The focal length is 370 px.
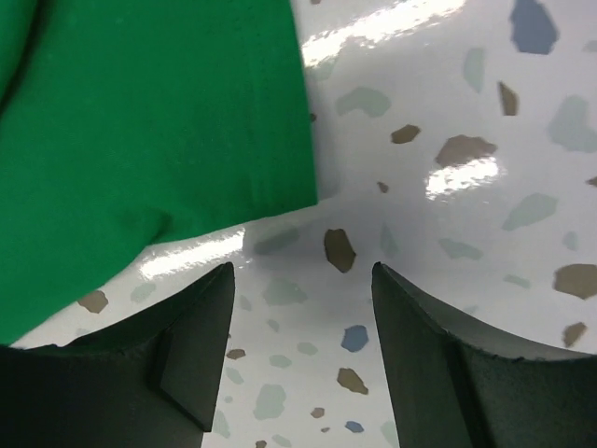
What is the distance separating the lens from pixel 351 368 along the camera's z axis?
177 millimetres

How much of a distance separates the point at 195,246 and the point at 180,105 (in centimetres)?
6.0

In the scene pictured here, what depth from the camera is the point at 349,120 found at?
0.136 metres

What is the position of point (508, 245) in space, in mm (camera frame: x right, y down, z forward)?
(81, 6, 145)

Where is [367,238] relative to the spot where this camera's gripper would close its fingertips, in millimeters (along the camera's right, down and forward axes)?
(27, -14, 2)

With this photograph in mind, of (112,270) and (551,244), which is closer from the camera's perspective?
(551,244)

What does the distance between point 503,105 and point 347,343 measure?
11.8 cm

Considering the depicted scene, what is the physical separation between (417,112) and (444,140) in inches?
0.57

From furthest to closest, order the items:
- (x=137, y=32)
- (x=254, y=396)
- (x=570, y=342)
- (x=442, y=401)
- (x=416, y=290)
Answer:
1. (x=254, y=396)
2. (x=570, y=342)
3. (x=137, y=32)
4. (x=416, y=290)
5. (x=442, y=401)

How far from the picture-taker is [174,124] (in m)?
0.142

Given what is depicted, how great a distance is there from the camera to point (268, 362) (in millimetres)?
183

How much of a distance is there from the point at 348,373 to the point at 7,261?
174 mm

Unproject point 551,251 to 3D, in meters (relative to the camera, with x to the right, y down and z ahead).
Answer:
(0.097, 0.009, 0.144)

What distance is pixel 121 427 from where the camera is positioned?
6.4 cm

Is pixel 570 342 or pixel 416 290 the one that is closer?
pixel 416 290

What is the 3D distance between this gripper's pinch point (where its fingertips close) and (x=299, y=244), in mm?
14

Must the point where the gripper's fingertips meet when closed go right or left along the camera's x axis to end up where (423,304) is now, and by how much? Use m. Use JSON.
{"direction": "right", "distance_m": 0.033}

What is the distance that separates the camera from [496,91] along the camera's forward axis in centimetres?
12.6

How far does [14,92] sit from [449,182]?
175 mm

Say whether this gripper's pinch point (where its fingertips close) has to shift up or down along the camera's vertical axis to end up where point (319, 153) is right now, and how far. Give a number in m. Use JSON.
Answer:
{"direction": "up", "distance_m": 0.047}

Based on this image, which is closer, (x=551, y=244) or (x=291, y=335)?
(x=551, y=244)

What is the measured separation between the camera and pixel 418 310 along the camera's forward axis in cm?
9.5

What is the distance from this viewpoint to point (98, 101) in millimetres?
142

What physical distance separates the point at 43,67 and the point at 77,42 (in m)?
0.018

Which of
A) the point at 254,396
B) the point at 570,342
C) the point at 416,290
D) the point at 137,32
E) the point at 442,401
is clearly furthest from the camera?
the point at 254,396

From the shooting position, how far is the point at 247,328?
0.176 meters

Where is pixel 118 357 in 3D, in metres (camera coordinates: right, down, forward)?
(-0.030, 0.020, 0.058)
